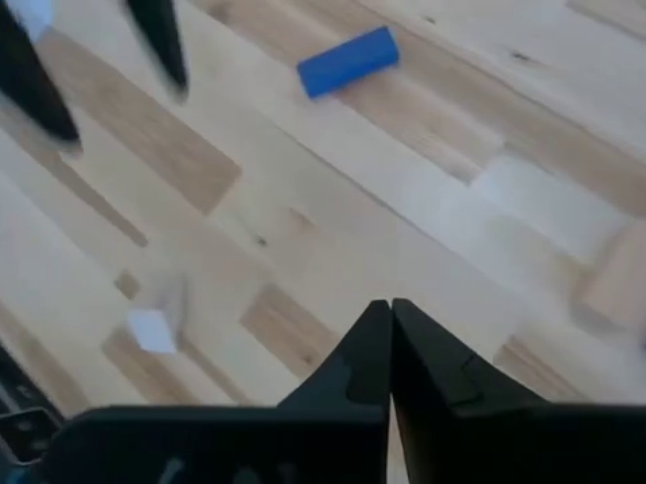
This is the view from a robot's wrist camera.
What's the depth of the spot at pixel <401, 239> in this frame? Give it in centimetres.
30.4 cm
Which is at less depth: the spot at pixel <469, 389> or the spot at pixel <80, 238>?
The spot at pixel <469, 389>
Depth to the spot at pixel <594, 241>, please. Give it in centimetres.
27.3 cm
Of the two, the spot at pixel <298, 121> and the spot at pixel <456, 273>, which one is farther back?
The spot at pixel <298, 121>
